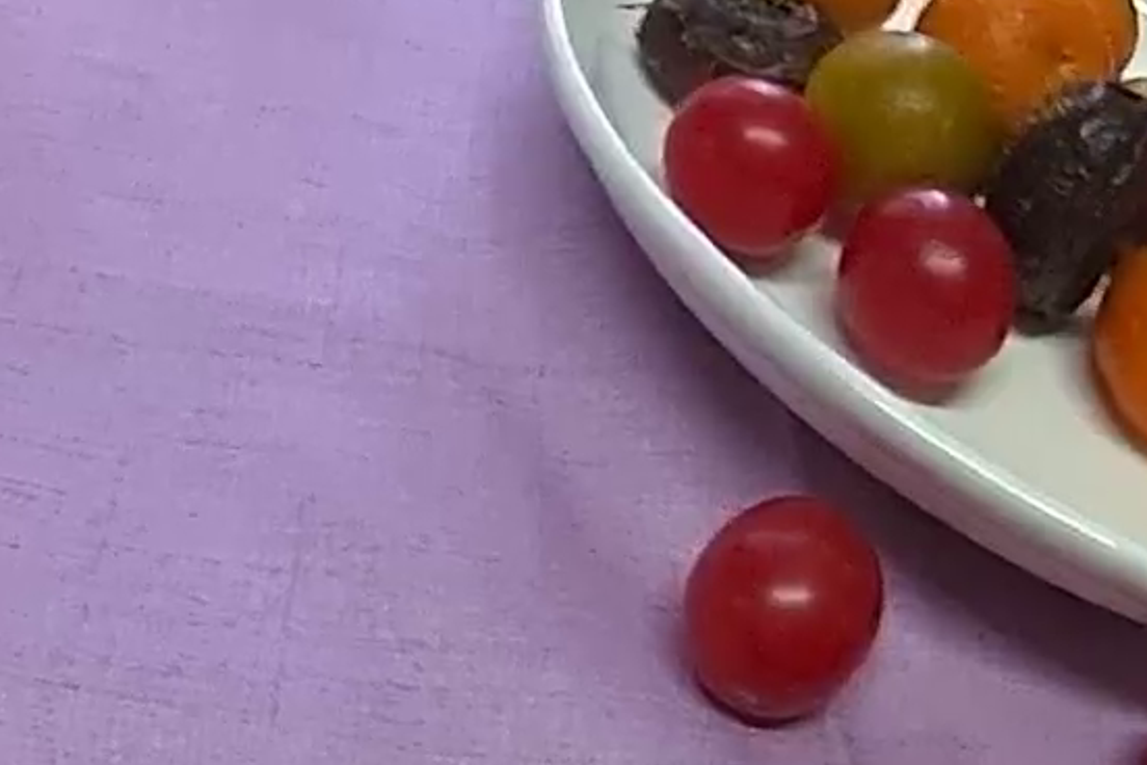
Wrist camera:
Before I pick it up, is the red tomato seen at (782, 599) wider than 1.7cm? (Y/N) Y
Between the dark brown fruit seen at (726, 19) and the red tomato seen at (782, 599), which is further from where the shot was taken? Reply in plain English. Of the red tomato seen at (782, 599) and the dark brown fruit seen at (726, 19), the more remote from the camera is the dark brown fruit.
The dark brown fruit seen at (726, 19) to the red tomato seen at (782, 599), how far? Reply in plain English. The vector from the dark brown fruit seen at (726, 19) to the red tomato seen at (782, 599) has a length of 13.1cm.
